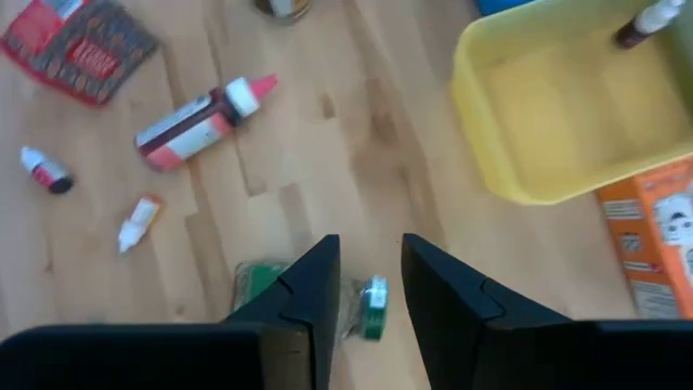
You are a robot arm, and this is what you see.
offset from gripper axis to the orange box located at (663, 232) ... Right: 20 centimeters, down: 5 centimeters.
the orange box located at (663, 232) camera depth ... 23 centimeters.
